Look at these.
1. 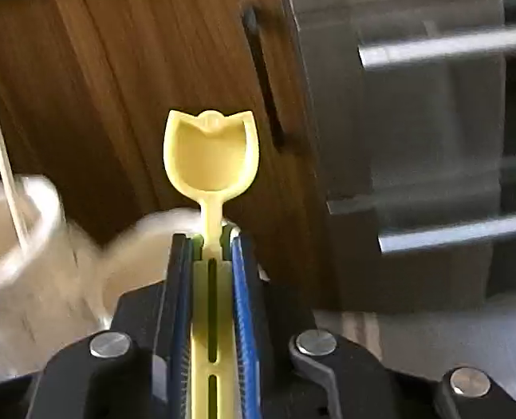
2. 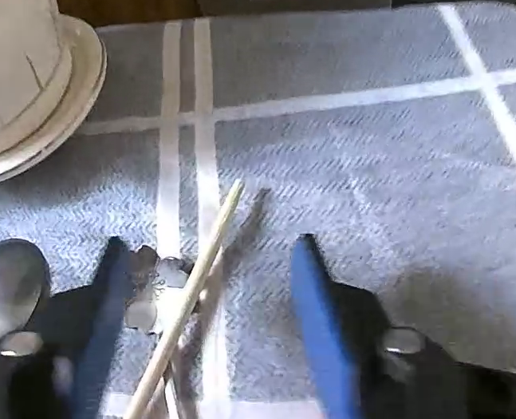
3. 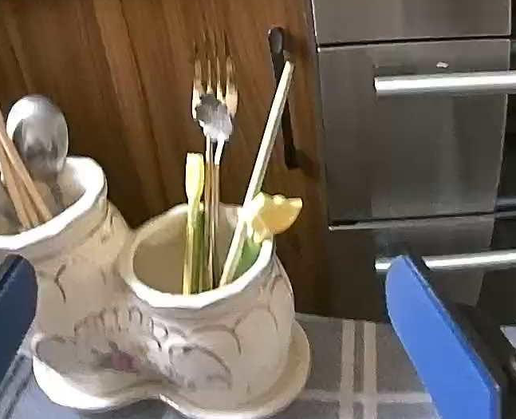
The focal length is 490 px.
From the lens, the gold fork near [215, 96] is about 11.0 in away.
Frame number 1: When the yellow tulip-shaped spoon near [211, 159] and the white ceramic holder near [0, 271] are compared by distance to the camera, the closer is the yellow tulip-shaped spoon.
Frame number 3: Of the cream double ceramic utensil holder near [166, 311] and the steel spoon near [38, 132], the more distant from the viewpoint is the steel spoon.
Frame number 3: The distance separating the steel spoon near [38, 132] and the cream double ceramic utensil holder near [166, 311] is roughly 5.3 in.
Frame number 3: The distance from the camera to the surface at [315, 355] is 12.9 in.
